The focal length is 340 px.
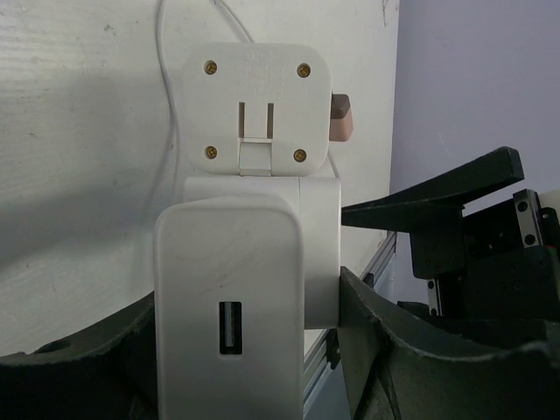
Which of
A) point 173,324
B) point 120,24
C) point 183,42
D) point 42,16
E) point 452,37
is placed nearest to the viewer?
point 173,324

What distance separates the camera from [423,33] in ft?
2.109

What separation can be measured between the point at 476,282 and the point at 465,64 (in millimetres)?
575

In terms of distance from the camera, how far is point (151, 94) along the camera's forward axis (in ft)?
0.642

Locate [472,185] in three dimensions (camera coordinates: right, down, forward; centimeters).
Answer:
(11.1, -1.6, 20.0)

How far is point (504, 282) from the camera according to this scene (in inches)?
7.46

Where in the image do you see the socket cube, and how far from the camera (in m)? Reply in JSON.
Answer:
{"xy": [246, 263], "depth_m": 0.084}

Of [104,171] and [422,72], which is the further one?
[422,72]

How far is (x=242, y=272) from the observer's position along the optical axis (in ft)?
0.275

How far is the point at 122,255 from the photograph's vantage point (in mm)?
194

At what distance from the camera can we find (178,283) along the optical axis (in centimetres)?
8.2

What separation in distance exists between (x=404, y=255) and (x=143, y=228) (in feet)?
2.426

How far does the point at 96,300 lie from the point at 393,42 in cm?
62.0

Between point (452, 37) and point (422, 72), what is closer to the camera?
point (452, 37)

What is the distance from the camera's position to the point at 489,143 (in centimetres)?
65.5

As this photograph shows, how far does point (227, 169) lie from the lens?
0.461 feet

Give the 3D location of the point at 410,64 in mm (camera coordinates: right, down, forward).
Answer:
(248, -295, 672)

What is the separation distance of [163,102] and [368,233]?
0.499m

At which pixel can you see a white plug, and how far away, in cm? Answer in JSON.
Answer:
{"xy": [255, 108], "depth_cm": 13.9}
